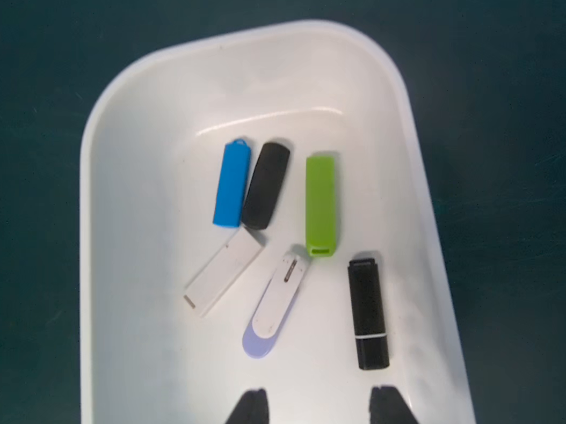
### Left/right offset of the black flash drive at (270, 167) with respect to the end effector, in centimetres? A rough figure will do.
left by 3 centimetres

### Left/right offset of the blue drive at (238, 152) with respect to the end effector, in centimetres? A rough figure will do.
left by 5 centimetres

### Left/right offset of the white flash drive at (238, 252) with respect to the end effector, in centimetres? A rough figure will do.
left by 5 centimetres

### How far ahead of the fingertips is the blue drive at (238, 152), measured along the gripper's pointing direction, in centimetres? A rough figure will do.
17 centimetres

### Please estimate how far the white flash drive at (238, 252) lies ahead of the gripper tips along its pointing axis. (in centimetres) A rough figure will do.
13 centimetres

